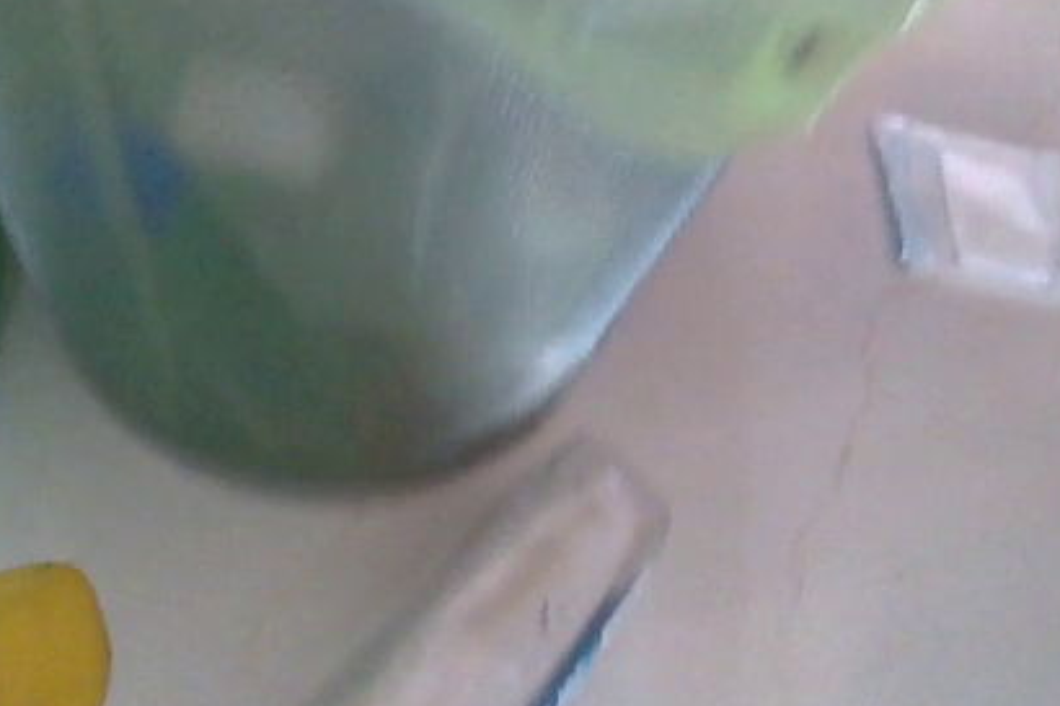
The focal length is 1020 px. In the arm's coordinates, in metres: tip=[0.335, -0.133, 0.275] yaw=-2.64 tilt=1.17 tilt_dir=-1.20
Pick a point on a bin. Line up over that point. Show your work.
Bin: pixel (283, 135)
Going straight down, the gripper lands: below the picture
Error right in the picture ≈ -0.047 m
Error up in the picture ≈ 0.105 m
Picture right, in the arm's axes = (cos(yaw), sin(yaw)) = (cos(-2.64), sin(-2.64)) = (-0.877, -0.481)
Picture up, in the arm's axes = (-sin(yaw), cos(yaw)) = (0.481, -0.877)
Move = error right × picture right + error up × picture up = -0.047 × (-0.877, -0.481) + 0.105 × (0.481, -0.877) = (0.092, -0.069) m
Goal = tip + move = (0.335, -0.133) + (0.092, -0.069) = (0.427, -0.202) m
Distance to move = √(0.092² + (-0.069)²) = 0.115 m
Lined up before the move (within 0.02 m)? 0.115 ≥ 0.02, so no
